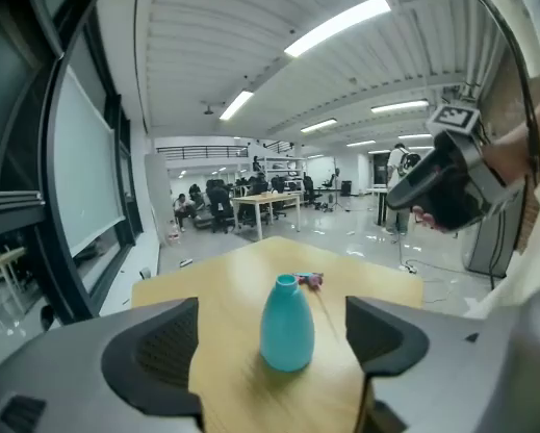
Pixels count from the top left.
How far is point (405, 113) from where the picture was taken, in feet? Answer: 10 ft
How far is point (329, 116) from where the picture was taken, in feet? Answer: 12 ft
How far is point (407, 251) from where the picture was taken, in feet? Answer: 6 ft
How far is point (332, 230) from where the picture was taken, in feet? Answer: 10 ft
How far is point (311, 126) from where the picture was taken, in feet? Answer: 13 ft
